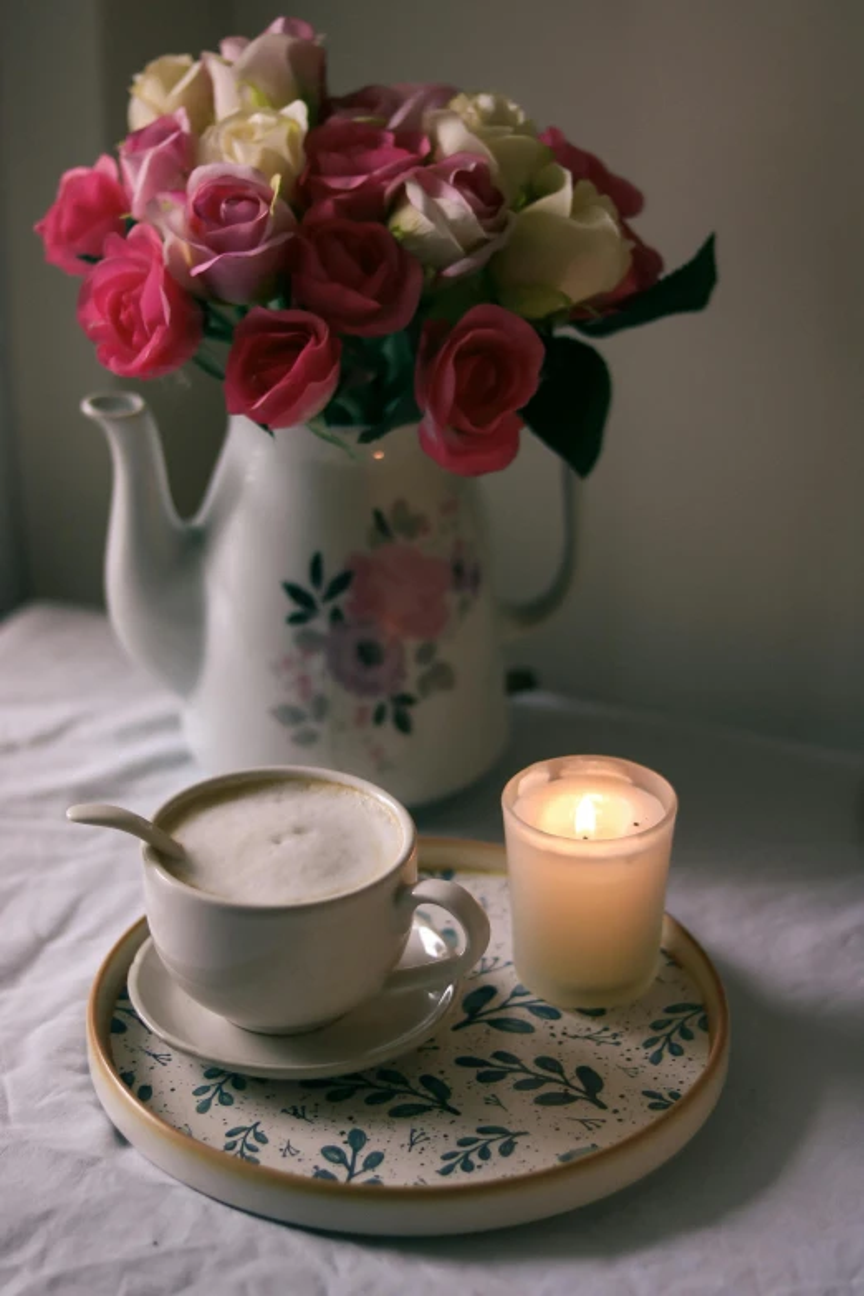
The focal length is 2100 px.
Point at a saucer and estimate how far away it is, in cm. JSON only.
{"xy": [295, 1051], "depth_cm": 72.6}
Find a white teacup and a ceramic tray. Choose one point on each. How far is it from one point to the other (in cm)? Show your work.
White teacup: at (302, 936), depth ~ 69.0 cm
Ceramic tray: at (441, 1098), depth ~ 72.1 cm
Gap in the image plane ~ 7.5 cm
Depth gap = 72.1 - 69.0 = 3.1 cm
Total distance = sqrt(gap in the image plane**2 + depth gap**2) = sqrt(7.5**2 + 3.1**2) = 8.1 cm
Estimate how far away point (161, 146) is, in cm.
81.1
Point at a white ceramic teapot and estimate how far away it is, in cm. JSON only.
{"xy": [315, 601], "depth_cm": 86.0}
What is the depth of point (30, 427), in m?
1.158
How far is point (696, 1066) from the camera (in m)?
0.732
